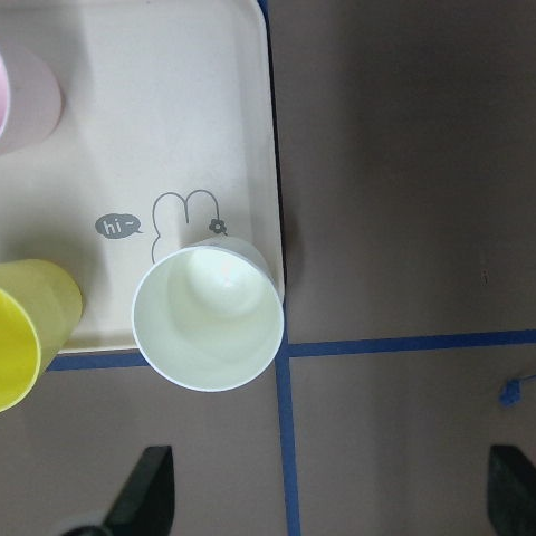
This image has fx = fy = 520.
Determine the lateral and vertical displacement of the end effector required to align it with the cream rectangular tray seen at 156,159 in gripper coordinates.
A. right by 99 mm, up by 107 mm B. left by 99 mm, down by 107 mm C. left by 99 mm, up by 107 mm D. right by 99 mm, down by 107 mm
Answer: C
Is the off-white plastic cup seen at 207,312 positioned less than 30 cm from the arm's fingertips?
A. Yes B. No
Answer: A
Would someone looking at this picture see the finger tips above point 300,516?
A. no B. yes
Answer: B
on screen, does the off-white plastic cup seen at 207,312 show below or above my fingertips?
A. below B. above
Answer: B
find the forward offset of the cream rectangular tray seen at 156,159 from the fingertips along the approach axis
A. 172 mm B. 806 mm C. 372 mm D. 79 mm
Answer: A
